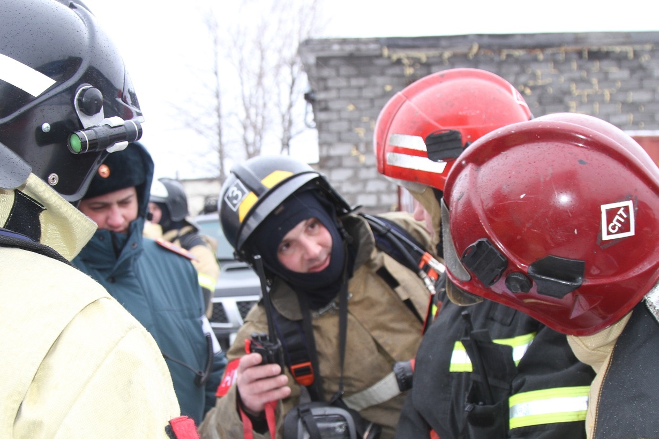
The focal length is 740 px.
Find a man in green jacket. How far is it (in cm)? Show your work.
Pixel: (150, 278)
Endpoints: (102, 165), (208, 408)
Apparent size = sqrt((208 - 102)^2 + (408 - 165)^2) = 265 px
Physical size: about 59.9 cm
Depth = focal length * physical size / apparent size = 740 * 59.9 / 265 = 167.3 cm
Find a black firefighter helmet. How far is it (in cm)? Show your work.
Pixel: (266, 194)
Endpoints: (219, 212), (320, 173)
Apparent size = sqrt((320 - 219)^2 + (212 - 173)^2) = 108 px
Physical size: about 24.1 cm
Depth = focal length * physical size / apparent size = 740 * 24.1 / 108 = 165.1 cm
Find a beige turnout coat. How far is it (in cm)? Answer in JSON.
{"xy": [364, 345], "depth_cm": 159.6}
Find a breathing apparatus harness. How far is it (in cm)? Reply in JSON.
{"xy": [321, 419], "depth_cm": 146.9}
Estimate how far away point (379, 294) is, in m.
1.638
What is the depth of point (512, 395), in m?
1.080
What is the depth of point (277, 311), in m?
1.619
